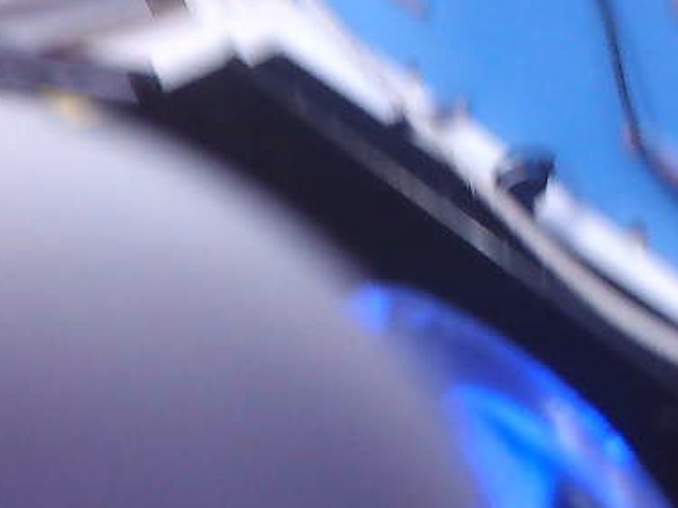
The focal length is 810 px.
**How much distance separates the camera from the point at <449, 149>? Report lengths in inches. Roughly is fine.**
Approximately 13 inches

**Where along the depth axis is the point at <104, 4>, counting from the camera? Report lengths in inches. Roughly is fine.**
Approximately 17 inches

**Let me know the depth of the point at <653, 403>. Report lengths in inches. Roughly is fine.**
Approximately 10 inches

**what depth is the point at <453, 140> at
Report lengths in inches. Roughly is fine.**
Approximately 13 inches

